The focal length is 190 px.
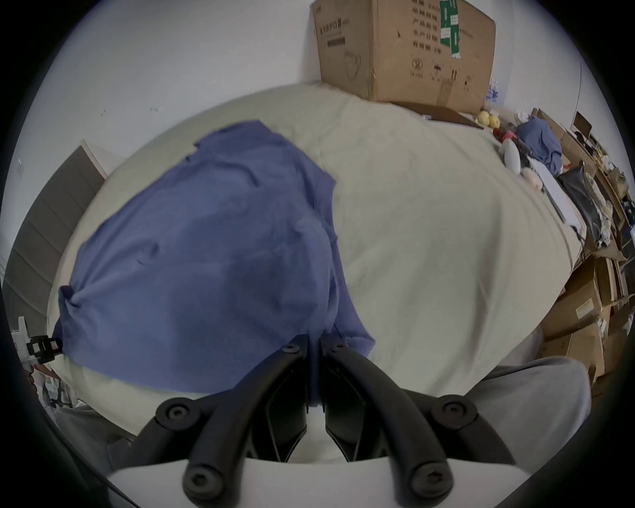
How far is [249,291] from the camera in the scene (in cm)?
14.3

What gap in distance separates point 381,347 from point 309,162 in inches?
8.13

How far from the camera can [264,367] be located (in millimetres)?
69

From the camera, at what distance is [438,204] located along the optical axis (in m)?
0.171

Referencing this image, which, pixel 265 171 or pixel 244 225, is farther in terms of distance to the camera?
pixel 265 171

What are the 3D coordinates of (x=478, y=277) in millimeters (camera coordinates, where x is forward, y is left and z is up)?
(125, -141, -20)

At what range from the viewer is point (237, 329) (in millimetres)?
128

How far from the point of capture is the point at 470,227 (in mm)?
153

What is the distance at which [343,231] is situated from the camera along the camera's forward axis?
16.2cm

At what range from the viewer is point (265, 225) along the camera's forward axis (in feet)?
0.564

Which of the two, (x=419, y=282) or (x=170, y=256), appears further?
(x=170, y=256)

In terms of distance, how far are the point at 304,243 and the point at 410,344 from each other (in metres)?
0.111

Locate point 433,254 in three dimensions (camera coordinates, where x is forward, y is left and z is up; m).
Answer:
(0.141, -0.099, 0.000)

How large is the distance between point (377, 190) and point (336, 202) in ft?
0.156

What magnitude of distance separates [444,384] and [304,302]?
4.75 inches

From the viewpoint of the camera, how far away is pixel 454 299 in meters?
0.120

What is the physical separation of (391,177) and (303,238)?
0.430ft

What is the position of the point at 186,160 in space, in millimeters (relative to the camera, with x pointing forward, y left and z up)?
(260, 239, 171)

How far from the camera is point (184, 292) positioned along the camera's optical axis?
0.146 m

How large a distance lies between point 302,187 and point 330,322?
5.50 inches

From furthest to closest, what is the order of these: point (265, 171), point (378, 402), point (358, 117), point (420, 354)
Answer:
point (358, 117), point (265, 171), point (420, 354), point (378, 402)

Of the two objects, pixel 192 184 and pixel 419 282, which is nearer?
pixel 419 282

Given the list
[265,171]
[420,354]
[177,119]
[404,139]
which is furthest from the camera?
[177,119]
